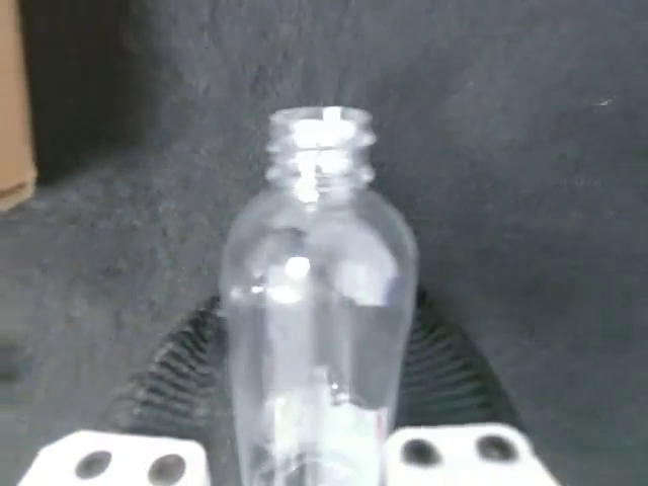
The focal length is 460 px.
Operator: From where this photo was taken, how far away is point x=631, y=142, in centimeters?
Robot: It's about 12.9 cm away.
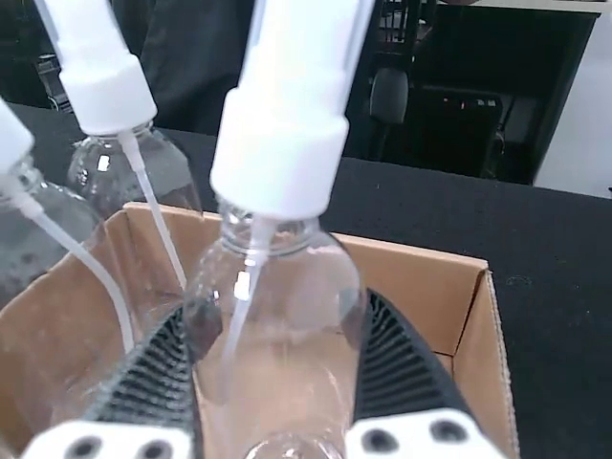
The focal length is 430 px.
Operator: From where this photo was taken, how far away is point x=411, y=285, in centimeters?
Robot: It's about 17.0 cm away.
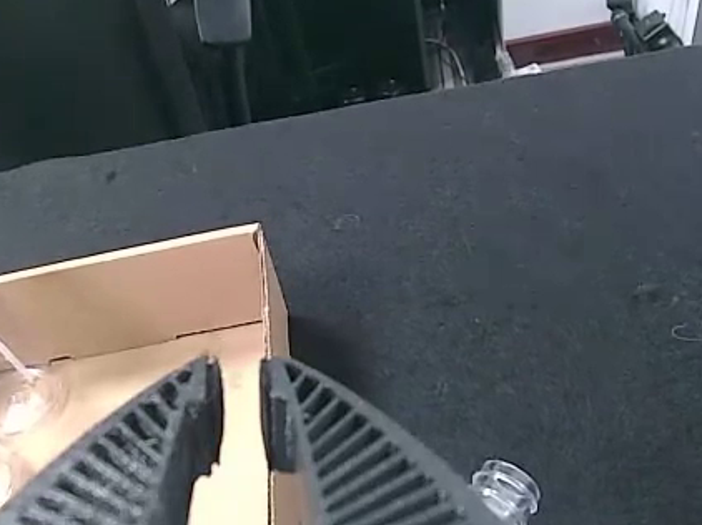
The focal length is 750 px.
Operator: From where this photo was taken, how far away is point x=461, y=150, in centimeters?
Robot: It's about 36.8 cm away.
